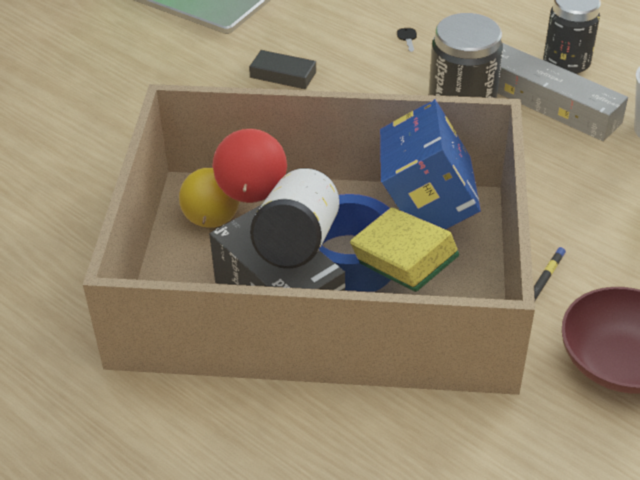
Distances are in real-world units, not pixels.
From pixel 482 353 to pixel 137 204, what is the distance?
0.385 metres

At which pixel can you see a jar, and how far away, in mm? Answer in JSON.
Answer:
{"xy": [572, 34], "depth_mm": 1345}

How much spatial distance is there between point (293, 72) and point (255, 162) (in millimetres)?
300

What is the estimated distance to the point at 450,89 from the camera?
1293 millimetres

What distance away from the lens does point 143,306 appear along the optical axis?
99.3cm

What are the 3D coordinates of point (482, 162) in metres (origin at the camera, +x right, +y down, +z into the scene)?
(0.180, -0.086, 1.216)

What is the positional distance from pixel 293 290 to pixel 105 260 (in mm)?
182

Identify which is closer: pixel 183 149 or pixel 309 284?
pixel 309 284

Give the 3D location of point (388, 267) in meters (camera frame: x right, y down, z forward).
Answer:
(0.065, 0.026, 1.034)

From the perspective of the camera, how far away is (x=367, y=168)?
4.058 ft

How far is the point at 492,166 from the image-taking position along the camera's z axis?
3.998 ft

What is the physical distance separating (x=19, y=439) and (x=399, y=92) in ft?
2.102

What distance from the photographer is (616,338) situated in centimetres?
107.7

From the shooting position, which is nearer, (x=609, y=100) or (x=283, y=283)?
(x=283, y=283)

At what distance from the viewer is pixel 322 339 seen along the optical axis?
1003mm

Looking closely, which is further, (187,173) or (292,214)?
(187,173)

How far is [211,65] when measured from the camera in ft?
4.660

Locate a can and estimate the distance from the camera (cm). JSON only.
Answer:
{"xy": [295, 219], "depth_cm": 98.1}

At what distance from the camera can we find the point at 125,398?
1.038 m
